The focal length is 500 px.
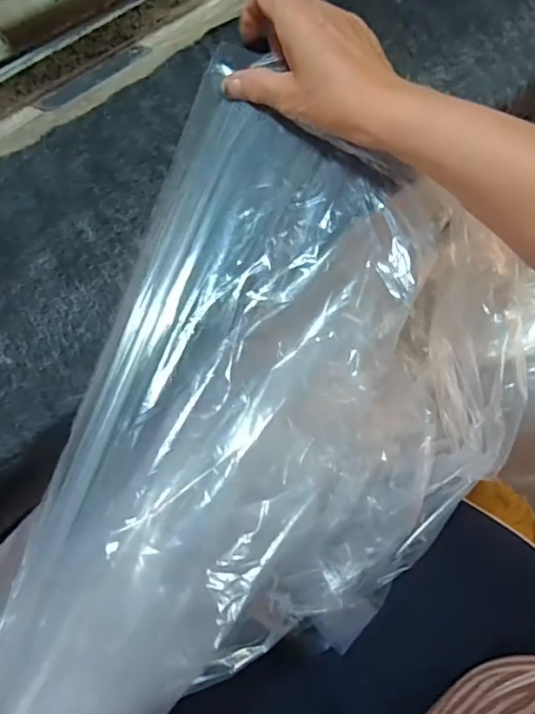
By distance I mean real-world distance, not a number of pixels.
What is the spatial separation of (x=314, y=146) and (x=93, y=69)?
187 mm

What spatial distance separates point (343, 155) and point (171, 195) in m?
0.126

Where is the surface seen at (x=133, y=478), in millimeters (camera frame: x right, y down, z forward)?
(-84, 75, 313)

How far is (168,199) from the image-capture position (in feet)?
1.144

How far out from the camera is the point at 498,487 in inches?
21.69

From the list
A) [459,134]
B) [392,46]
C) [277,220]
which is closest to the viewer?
[459,134]

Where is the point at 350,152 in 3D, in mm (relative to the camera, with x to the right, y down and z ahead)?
(59, -147, 354)

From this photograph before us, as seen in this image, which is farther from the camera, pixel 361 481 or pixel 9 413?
pixel 361 481

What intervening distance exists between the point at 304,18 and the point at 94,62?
171 mm

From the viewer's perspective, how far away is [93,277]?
13.21 inches

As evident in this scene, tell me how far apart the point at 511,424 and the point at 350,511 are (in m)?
0.139

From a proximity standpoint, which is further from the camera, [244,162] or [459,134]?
[244,162]

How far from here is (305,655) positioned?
41.8 cm

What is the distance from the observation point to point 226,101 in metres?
0.369

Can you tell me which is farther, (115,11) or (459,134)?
(115,11)

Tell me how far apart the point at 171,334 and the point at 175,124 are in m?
0.164

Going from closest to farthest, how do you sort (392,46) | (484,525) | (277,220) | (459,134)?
(459,134)
(277,220)
(392,46)
(484,525)

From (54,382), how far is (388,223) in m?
0.244

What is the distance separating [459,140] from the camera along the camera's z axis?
0.941ft

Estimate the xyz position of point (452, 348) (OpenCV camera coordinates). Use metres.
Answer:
(0.158, -0.007, 0.429)

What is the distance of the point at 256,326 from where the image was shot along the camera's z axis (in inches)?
12.80

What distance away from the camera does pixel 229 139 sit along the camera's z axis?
359 mm

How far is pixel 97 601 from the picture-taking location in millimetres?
317
